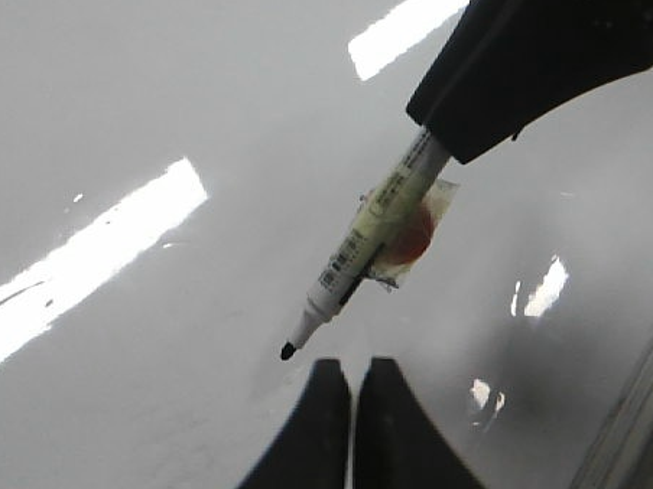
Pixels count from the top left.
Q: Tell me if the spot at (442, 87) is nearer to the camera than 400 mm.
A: Yes
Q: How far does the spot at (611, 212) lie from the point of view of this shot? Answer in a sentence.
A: Measured from the camera, the spot at (611, 212) is 396 mm away.
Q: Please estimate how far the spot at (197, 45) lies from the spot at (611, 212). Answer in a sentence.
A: From the spot at (197, 45) to the spot at (611, 212) it is 250 mm.
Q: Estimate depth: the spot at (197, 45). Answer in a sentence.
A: The range from the camera to the spot at (197, 45) is 393 mm.
